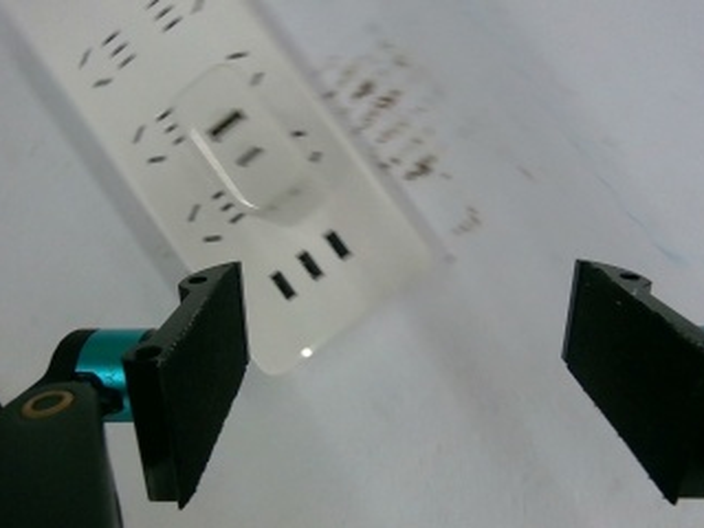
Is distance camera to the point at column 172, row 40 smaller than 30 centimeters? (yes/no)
Yes.
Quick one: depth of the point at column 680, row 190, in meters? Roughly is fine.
0.21 meters or so.
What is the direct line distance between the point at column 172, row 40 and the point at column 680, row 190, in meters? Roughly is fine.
0.23 meters
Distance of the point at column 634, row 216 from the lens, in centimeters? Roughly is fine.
The point at column 634, row 216 sits about 21 centimeters away.
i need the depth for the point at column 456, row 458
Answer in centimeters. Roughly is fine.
Maybe 22 centimeters.
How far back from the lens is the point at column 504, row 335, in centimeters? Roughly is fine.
22 centimeters.
